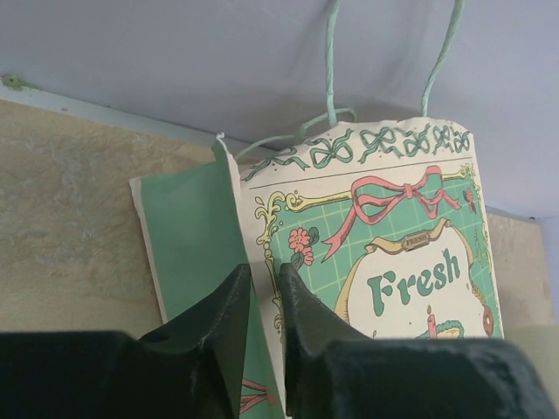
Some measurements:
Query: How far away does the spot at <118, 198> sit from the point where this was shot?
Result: 205 mm.
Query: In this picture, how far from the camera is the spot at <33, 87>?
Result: 189 mm.
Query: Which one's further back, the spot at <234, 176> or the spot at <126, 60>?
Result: The spot at <126, 60>.
